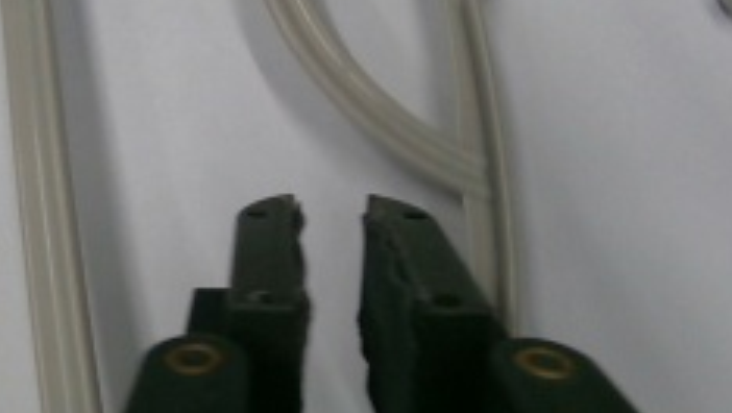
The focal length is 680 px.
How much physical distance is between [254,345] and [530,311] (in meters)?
0.091

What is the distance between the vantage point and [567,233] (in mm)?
155

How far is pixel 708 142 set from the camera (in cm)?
17.2

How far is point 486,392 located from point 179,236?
8.9 cm

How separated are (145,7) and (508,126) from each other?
0.094 meters

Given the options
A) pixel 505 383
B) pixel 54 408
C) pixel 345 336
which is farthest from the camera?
pixel 345 336

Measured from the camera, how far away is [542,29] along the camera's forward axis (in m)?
0.179

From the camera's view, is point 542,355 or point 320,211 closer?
point 542,355

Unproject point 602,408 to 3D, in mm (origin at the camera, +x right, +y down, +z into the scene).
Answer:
(22, 19, 70)

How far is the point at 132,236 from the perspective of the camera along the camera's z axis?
14.4 centimetres

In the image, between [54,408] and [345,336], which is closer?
[54,408]

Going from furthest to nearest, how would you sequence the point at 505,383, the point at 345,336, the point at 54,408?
1. the point at 345,336
2. the point at 54,408
3. the point at 505,383

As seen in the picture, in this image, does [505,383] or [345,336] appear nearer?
[505,383]

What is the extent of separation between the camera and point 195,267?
15.8 cm

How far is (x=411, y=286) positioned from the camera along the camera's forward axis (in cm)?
8.4

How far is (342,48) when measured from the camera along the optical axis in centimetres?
16.5

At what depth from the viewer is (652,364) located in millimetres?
143

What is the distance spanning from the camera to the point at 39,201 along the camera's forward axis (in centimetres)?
13.4

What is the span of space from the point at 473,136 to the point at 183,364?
0.353 feet

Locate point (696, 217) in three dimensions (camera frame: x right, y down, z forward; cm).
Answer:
(7.2, 0.2, 16.5)

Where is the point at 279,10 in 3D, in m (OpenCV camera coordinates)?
(-0.022, -0.048, 0.166)

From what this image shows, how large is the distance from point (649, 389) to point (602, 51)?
82 mm

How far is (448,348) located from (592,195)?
0.303 ft
